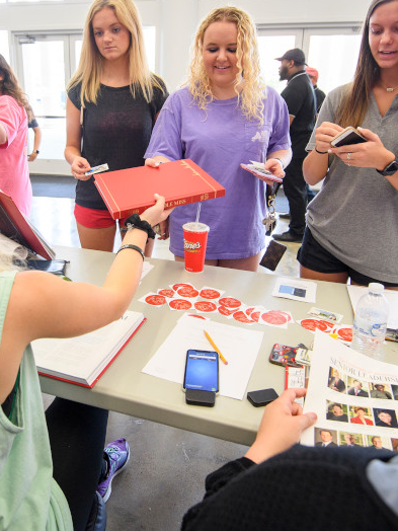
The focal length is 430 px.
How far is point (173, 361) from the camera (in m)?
1.124
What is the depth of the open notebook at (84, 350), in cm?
108.2
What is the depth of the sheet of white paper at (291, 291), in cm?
147.6
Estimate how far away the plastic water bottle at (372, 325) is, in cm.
110.5
